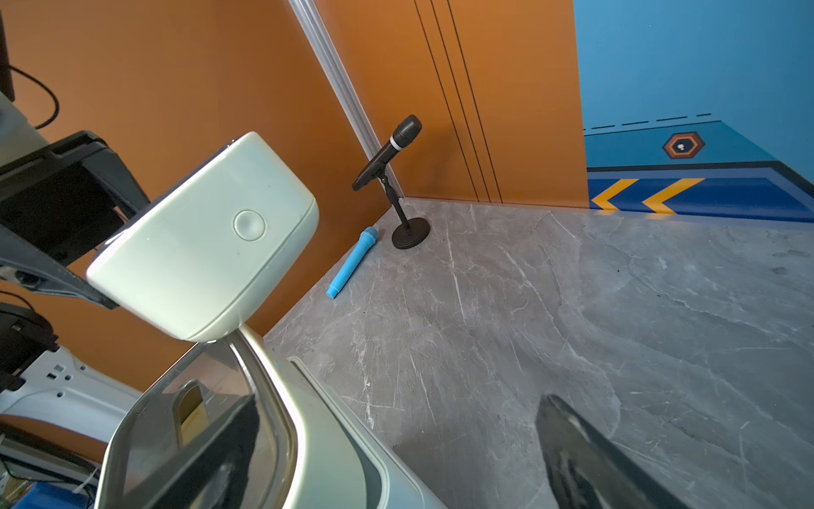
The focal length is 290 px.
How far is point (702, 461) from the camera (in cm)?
28.9
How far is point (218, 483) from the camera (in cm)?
7.2
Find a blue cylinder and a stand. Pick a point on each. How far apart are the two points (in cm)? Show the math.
Blue cylinder: at (352, 262), depth ≈ 81.1 cm
Stand: at (411, 233), depth ≈ 81.2 cm
Gap across the image ≈ 18.5 cm
Depth gap = 81.2 - 81.1 = 0.1 cm
Distance = √(gap across the image² + depth gap²) = √(18.5² + 0.1²) = 18.5 cm
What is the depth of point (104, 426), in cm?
38.1
